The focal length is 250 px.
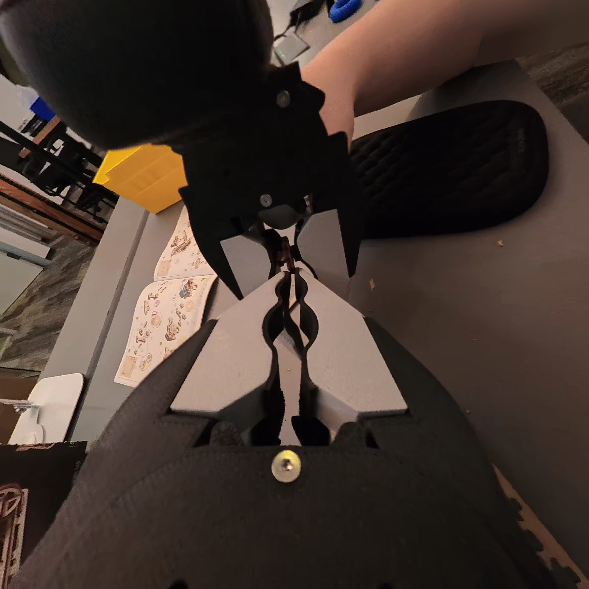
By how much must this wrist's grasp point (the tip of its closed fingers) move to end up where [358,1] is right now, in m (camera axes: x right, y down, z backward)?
(0.125, -0.552, -0.325)

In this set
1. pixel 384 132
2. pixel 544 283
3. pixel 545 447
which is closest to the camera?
pixel 545 447

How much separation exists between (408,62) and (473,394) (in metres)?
0.244

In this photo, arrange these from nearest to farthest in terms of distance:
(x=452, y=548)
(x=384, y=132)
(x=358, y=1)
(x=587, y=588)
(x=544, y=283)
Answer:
(x=452, y=548) → (x=587, y=588) → (x=544, y=283) → (x=384, y=132) → (x=358, y=1)

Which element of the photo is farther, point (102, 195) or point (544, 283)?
point (102, 195)

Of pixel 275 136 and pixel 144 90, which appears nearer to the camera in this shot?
pixel 144 90

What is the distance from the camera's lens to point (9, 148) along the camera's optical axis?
2.348 metres

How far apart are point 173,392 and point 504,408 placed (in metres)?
0.178

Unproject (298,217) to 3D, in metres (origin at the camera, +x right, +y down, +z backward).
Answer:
(0.002, -0.048, -0.152)

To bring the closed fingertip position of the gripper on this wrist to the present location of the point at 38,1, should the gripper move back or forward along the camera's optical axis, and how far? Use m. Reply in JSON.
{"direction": "back", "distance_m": 0.113}

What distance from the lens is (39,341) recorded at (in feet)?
7.706

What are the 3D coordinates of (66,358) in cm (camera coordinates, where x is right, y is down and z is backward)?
(-39.5, 11.0, -42.8)

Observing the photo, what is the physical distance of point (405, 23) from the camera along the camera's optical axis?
175 millimetres

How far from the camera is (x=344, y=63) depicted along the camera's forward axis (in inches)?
6.55

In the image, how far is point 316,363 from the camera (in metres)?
0.077

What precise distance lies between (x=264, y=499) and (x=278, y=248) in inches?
5.01

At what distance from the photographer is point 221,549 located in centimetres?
4.0

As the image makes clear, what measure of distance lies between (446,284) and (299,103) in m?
0.157

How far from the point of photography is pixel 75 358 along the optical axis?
1.347 ft

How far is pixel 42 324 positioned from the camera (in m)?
2.494

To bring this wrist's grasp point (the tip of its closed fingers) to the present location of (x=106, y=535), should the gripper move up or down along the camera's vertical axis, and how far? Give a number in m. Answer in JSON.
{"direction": "down", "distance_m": 0.055}

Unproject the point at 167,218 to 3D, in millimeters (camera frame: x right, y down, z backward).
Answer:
(-236, -141, -460)

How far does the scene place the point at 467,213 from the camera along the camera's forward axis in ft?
0.607

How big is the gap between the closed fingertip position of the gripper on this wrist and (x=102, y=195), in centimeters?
221.5

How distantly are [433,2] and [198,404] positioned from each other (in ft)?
0.942

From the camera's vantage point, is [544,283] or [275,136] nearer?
[275,136]
